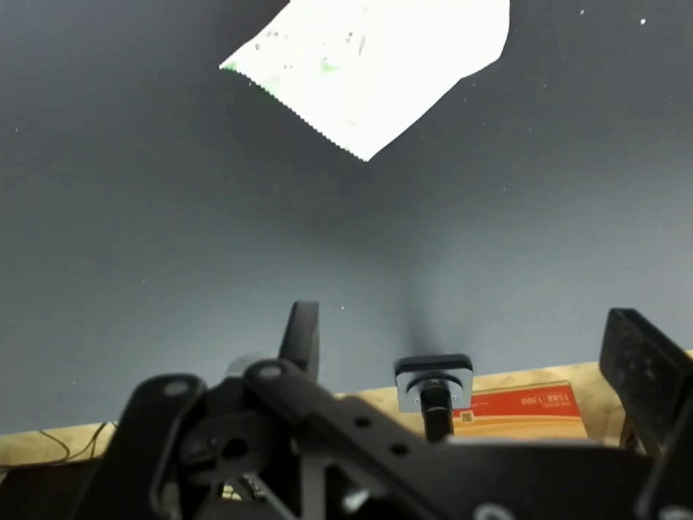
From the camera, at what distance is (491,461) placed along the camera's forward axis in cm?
9.0

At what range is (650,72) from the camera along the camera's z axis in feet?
1.05

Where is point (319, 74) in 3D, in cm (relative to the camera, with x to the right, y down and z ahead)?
(-1.6, -11.3, 32.6)

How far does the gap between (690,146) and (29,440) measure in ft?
8.13

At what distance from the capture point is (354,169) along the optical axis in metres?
0.37

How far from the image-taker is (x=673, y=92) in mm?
329

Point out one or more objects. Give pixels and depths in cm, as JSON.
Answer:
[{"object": "cloth", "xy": [384, 65], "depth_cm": 32.1}]

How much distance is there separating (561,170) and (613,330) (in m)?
0.24

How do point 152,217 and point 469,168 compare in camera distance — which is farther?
point 152,217

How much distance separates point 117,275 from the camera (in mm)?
447

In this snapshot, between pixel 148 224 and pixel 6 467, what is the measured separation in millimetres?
2464

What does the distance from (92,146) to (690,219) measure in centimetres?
43.7

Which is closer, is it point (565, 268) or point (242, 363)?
point (565, 268)

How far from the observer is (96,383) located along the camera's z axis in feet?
1.82

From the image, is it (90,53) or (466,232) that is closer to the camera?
(90,53)

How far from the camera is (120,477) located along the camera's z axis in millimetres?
85

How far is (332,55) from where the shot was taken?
1.042 ft

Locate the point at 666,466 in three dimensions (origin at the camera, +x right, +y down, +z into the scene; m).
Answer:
(0.048, 0.031, 0.078)
